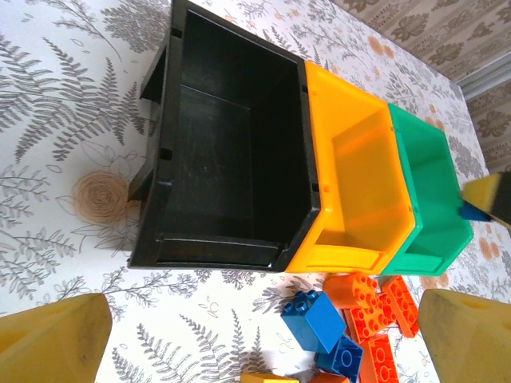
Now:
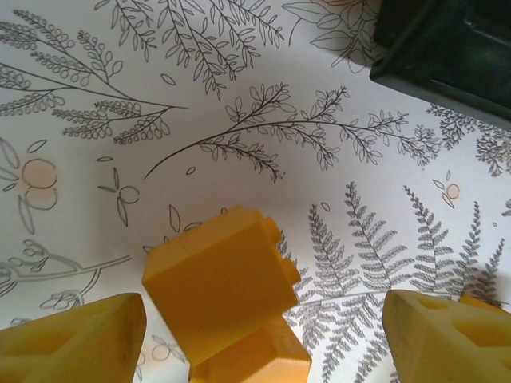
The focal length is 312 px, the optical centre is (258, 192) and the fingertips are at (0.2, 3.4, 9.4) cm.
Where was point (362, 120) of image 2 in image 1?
[140, 282]
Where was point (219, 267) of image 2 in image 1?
out of view
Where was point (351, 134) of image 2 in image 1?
[133, 293]
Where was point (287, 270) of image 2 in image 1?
out of view
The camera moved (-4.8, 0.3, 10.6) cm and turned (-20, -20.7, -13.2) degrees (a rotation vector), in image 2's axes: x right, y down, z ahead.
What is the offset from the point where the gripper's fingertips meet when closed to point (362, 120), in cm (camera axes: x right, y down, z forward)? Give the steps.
Match in image 1: (140, 282)
Lens distortion: small
Without the rotation = (140, 282) rotated by (20, 20.7, 13.2) degrees = (256, 154)
Parallax in x = 256 - 362 = -106 px
Pixels from centre = 256 - 258 = -2 px
Depth = (focal length × move right - pixels from centre × move ahead) / parallax = (312 × (-4.8) - (-2) × 10.6) / (-106) = (-1497.6 - (-21.2)) / (-106) = -1476.4 / (-106) = 13.9 cm
Right of the camera = (x - centre x) × depth / focal length = (362 - 258) × 13.9 / 312 = 4.6 cm
Down from the camera = (y - centre y) × depth / focal length = (120 - 192) × 13.9 / 312 = -3.2 cm
From the fingertips = (right, down, depth) - fingertips = (4.6, -3.2, 13.9) - (0.2, 3.4, 9.4) = (4.4, -6.6, 4.5) cm
Between the fingers? no
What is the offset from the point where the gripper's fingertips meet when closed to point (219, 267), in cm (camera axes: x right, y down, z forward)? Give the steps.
Match in image 1: out of view, so can't triangulate
Depth ≈ 9.1 cm
Right of the camera = (x - centre x) × depth / focal length = (219 - 258) × 9.1 / 312 = -1.1 cm
Down from the camera = (y - centre y) × depth / focal length = (267 - 192) × 9.1 / 312 = 2.2 cm
From the fingertips = (right, down, depth) - fingertips = (-1.1, 2.2, 9.1) - (0.2, 3.4, 9.4) = (-1.3, -1.2, -0.3) cm
Between the fingers? maybe
